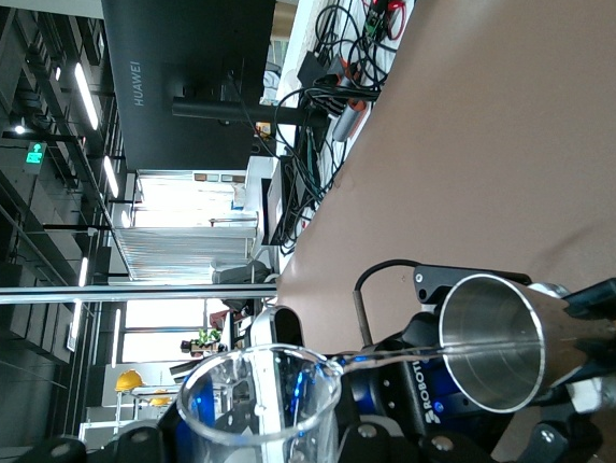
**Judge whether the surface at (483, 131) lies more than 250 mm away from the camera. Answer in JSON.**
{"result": true}

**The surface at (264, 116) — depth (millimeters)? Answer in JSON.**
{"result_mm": 897}

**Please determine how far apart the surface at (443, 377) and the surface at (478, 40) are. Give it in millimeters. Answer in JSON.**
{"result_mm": 337}

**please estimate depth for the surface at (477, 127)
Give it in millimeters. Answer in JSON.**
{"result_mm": 404}

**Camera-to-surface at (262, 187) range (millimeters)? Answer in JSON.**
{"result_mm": 1452}

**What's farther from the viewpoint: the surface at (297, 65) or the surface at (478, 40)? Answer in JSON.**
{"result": "surface at (297, 65)"}

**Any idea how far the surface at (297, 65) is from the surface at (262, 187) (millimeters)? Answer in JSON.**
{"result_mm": 432}

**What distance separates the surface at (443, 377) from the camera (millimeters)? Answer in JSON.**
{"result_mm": 207}

